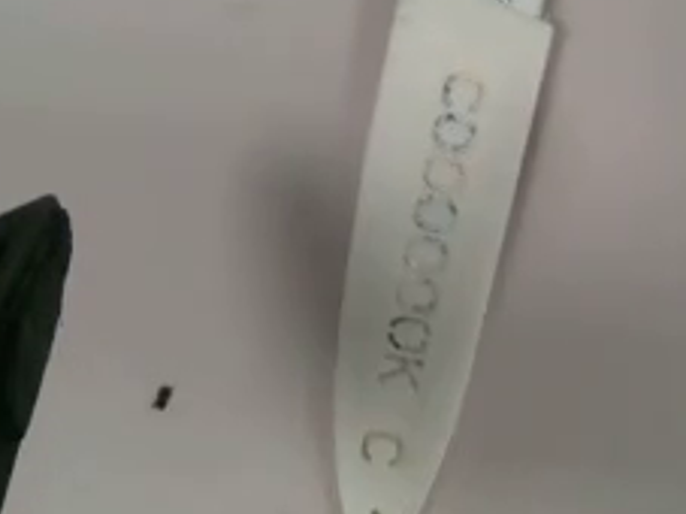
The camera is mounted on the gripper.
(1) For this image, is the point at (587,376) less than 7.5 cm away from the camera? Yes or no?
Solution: no
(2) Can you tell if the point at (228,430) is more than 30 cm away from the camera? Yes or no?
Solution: no
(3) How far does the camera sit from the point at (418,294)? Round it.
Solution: approx. 17 cm
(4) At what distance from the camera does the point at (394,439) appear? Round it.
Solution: approx. 17 cm
